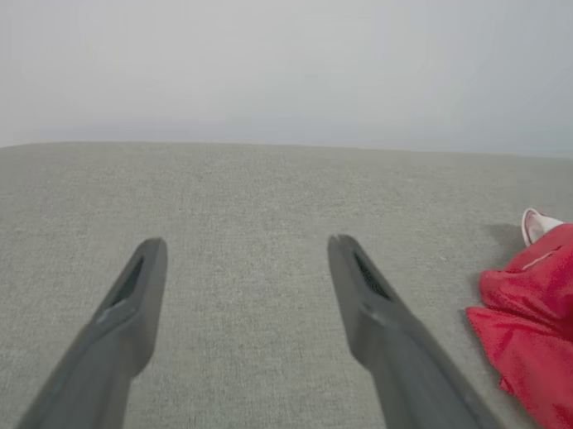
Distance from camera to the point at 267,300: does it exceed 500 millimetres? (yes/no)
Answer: No
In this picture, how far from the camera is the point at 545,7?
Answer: 547 millimetres from the camera.
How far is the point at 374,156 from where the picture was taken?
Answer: Roughly 443 millimetres.
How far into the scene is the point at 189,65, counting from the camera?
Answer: It's 515 millimetres away.
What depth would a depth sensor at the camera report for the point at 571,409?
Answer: Maybe 221 millimetres.
